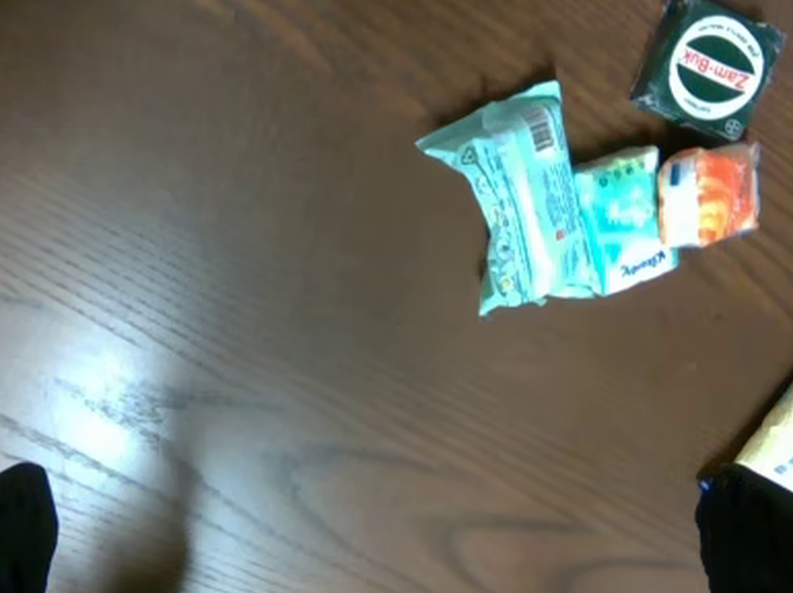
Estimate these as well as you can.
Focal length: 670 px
Could you tell me the width of the snack bag at <707, 176> (meters)?
About 0.055 m.
Could you estimate how far the teal packet at <501, 145> is from the camera (meters)?
The teal packet at <501, 145> sits about 0.345 m away.
Distance between the snack bag at <707, 176> and the teal packet at <501, 145> please
[meters]
That's roughly 0.114 m.
